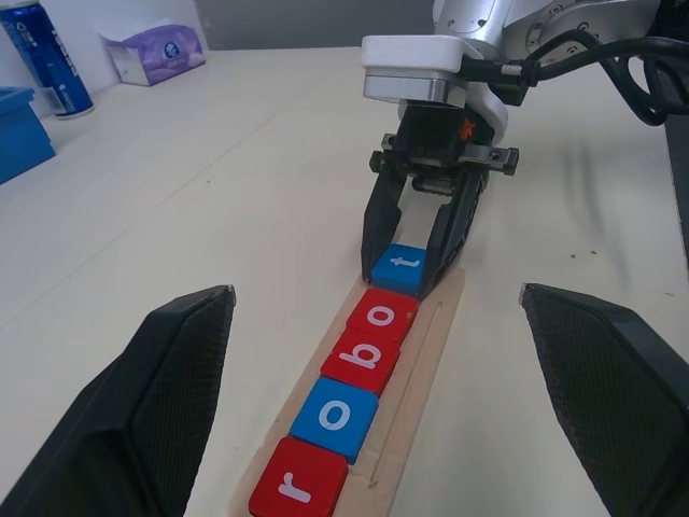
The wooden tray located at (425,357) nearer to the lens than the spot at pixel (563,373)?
no
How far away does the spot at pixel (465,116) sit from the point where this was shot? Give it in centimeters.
around 22.6 centimeters
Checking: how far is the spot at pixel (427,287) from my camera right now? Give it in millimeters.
around 236 millimeters
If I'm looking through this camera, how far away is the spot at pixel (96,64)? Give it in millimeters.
around 735 millimeters
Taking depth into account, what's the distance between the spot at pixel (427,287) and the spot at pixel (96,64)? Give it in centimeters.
around 77.4 centimeters
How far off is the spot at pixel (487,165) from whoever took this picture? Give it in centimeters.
around 23.0 centimeters
